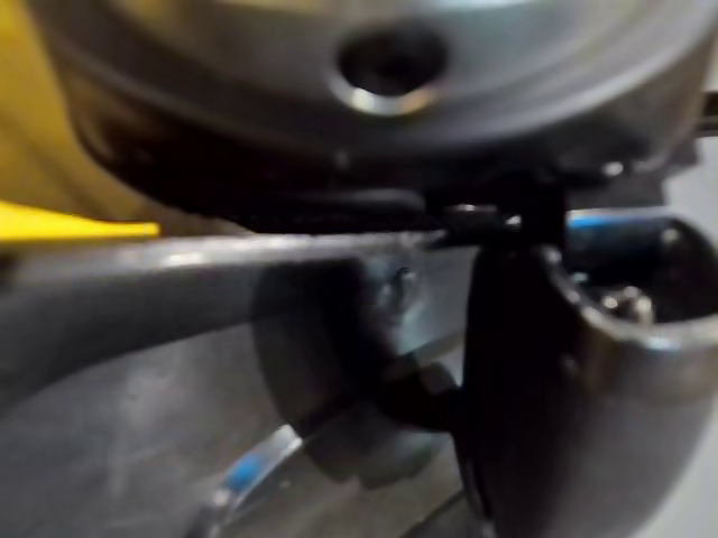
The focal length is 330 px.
Question: what is distance of pixel (x=131, y=211) to the camera
Give it in inches.
Answer: 3.5 inches, roughly.

Question: what is distance of pixel (x=164, y=361) to the camera
Give it in inches.
Answer: 2.8 inches, roughly.

Question: what is distance of pixel (x=579, y=196) to the camera
Give it in inches.
Answer: 3.6 inches, roughly.

Question: what is distance of pixel (x=411, y=272) to the camera
Give it in inches.
Answer: 3.3 inches, roughly.

Question: what is distance of pixel (x=98, y=372) to the camera
Give it in inches.
Answer: 2.7 inches, roughly.

Question: what is distance of pixel (x=632, y=103) to the camera
Give it in inches.
Answer: 3.9 inches, roughly.

Question: Any idea how far pixel (x=314, y=428) is from pixel (x=579, y=196) (inches)?
Answer: 4.1 inches or so.

